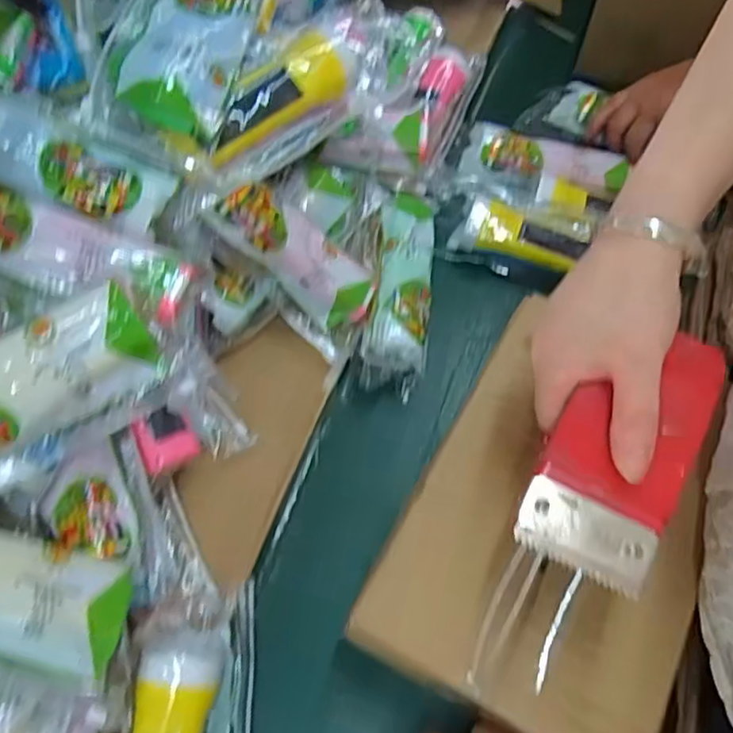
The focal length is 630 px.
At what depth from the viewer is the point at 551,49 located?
2.529 ft

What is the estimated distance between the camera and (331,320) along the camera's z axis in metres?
0.541

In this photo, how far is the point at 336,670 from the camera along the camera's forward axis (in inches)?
18.38

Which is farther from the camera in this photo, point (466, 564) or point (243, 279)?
point (243, 279)

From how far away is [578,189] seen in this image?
609 mm

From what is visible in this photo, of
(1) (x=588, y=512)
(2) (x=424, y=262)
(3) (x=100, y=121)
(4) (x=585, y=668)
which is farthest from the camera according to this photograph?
(2) (x=424, y=262)

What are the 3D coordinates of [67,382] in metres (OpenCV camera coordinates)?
(-0.170, 0.009, 0.355)

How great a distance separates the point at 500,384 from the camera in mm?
435

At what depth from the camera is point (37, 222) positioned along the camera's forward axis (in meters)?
0.383

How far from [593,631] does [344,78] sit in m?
0.421

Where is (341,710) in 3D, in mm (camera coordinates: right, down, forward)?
(-18, 249, 453)

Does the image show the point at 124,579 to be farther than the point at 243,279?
No

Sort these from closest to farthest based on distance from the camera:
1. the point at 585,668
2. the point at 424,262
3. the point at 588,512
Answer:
the point at 588,512 → the point at 585,668 → the point at 424,262

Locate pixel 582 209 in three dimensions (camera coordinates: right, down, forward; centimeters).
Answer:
(20.8, -15.1, 60.3)

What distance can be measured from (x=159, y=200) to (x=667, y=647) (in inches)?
16.41

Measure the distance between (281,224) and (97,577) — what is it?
27.7 cm

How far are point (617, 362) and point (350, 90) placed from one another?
317 millimetres

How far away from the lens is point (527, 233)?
58.1 cm

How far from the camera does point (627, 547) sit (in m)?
0.306

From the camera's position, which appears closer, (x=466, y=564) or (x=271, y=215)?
(x=466, y=564)

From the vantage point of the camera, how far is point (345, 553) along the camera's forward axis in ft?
1.641

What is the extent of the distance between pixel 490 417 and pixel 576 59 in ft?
1.779
